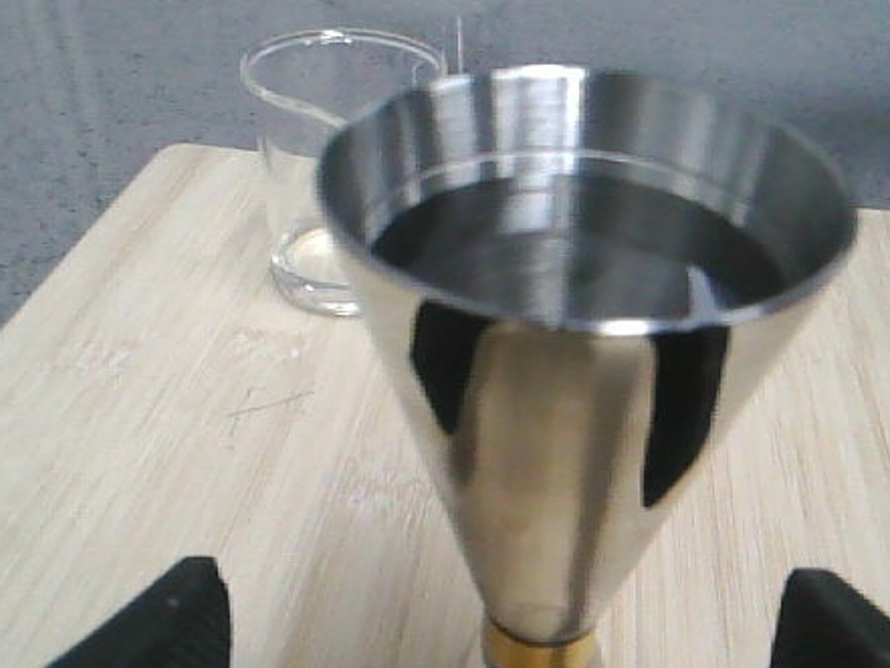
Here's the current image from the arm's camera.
If I tell you to grab whichever is farther left in the image, which do you take, the jigger or the pouring lip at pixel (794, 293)? The jigger.
If the arm picks up the pouring lip and sets it down on the jigger, is its sideways motion in the image leftward? Yes.
